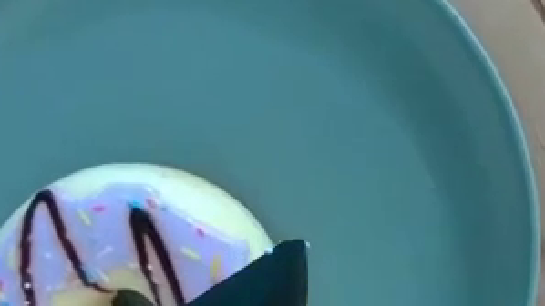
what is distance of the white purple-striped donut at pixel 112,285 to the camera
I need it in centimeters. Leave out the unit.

15.7

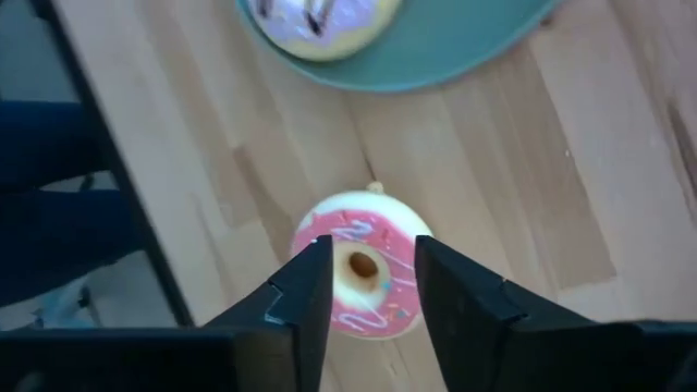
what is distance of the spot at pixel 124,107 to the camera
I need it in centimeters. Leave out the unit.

26.7

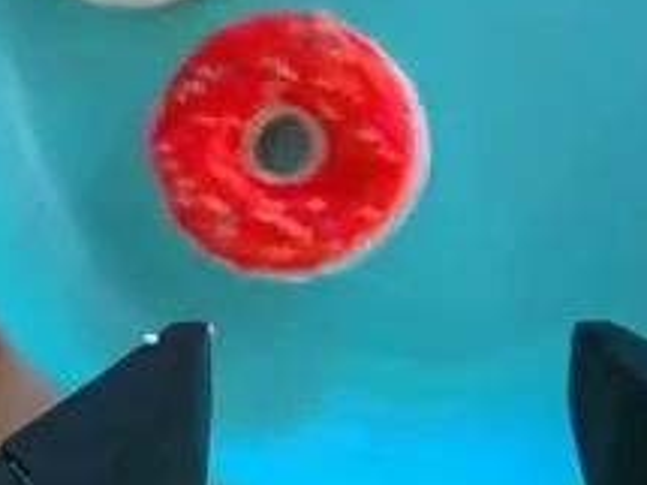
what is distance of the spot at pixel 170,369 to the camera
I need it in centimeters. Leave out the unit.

9.2

